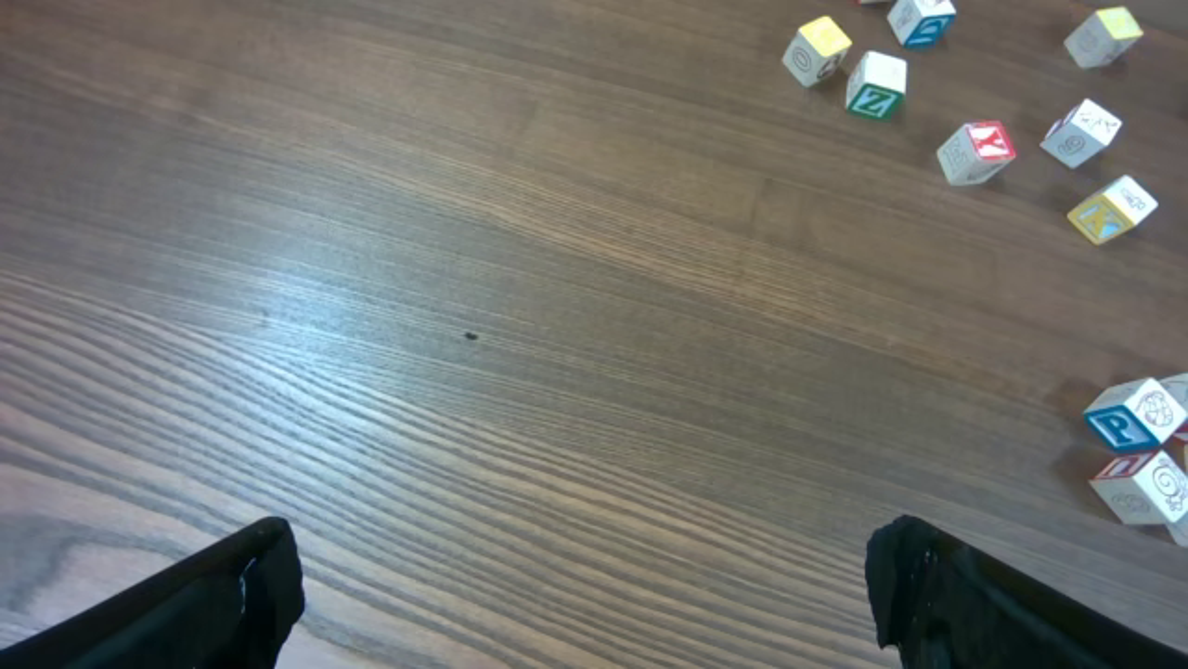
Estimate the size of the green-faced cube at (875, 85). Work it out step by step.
Actual span ≈ 3.8 cm
Edges: (851, 78), (904, 94)
Span in the image = sqrt((904 - 851)^2 + (94 - 78)^2) = 55 px
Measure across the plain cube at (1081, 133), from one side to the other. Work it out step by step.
Actual span ≈ 3.4 cm
Edges: (1062, 119), (1102, 149)
Span in the image = sqrt((1102 - 1062)^2 + (149 - 119)^2) = 50 px
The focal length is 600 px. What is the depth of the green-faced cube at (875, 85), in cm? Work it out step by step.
Distance from the camera = focal length * actual span / span in the image = 600 * 3.8 / 55 = 41.5 cm
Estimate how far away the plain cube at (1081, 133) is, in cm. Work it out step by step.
Distance from the camera = focal length * actual span / span in the image = 600 * 3.4 / 50 = 40.8 cm
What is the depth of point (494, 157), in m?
0.395
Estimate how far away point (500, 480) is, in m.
0.325
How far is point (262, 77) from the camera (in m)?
0.396
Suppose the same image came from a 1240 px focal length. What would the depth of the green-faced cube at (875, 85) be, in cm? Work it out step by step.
Distance from the camera = focal length * actual span / span in the image = 1240 * 3.8 / 55 = 85.7 cm
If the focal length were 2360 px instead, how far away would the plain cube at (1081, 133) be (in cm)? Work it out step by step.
Distance from the camera = focal length * actual span / span in the image = 2360 * 3.4 / 50 = 160.5 cm
